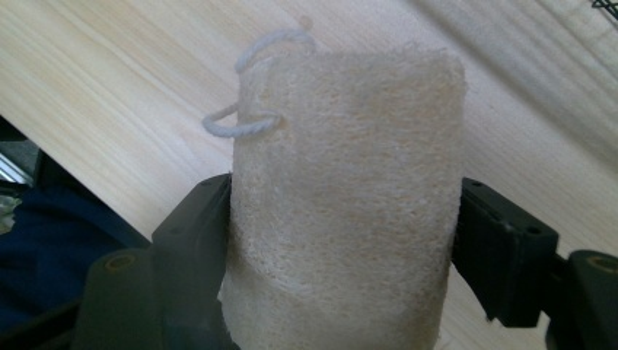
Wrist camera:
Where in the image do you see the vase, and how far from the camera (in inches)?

can't see any vase

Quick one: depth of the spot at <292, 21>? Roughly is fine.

about 5 inches

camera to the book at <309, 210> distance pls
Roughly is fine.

book not found

